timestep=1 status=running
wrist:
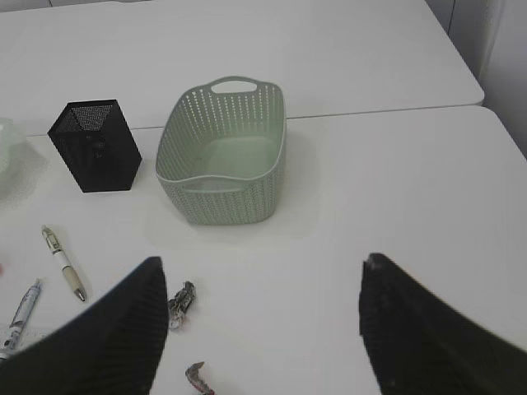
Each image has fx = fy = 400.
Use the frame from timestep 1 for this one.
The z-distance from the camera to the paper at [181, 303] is 43 cm.
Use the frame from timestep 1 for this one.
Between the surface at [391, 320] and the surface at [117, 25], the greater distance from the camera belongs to the surface at [117, 25].
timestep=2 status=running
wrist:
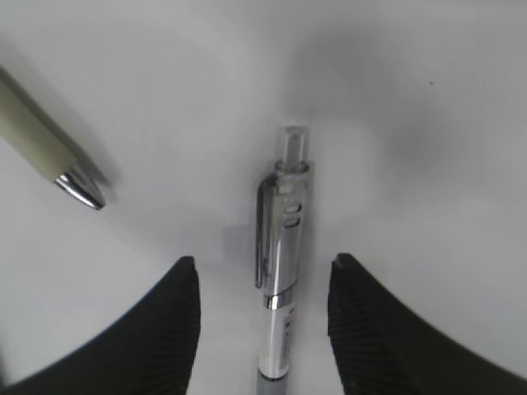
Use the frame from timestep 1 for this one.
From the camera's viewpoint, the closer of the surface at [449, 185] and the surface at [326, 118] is the surface at [449, 185].
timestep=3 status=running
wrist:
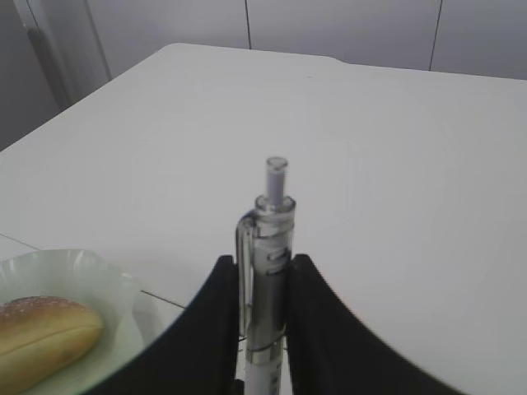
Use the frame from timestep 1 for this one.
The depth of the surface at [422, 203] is 51 cm.
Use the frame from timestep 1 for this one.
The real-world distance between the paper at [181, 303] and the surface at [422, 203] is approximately 31 cm.
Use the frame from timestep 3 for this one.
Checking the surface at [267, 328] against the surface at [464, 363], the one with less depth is the surface at [267, 328].
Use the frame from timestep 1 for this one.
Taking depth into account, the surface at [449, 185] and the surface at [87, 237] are 47 cm apart.
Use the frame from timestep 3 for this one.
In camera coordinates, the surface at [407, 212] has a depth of 47 cm.
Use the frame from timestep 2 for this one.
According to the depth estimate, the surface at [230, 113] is 13 cm from the camera.
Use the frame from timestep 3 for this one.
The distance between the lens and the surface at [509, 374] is 32 cm.
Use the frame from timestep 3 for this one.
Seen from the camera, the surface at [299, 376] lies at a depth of 9 cm.
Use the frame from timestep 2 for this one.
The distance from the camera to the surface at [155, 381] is 8 cm.
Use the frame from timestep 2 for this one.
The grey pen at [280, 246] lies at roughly 13 cm from the camera.
